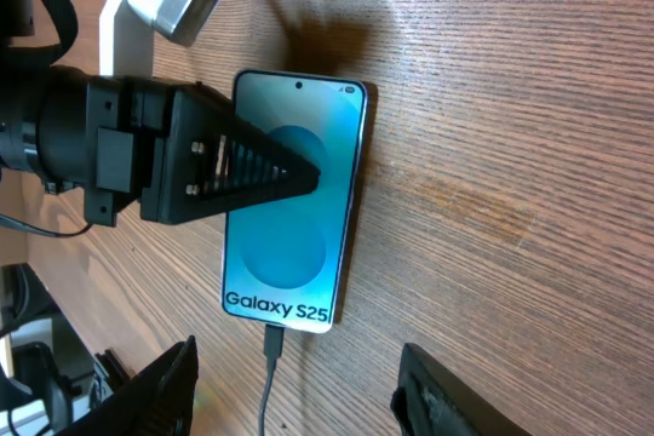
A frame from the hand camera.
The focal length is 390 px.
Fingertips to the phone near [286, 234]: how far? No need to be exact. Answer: 13 centimeters
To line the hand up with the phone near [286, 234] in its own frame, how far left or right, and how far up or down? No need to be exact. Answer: left by 1 centimeter, down by 3 centimeters
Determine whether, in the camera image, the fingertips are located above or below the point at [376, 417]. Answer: above
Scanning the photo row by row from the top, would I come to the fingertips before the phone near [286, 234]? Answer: no
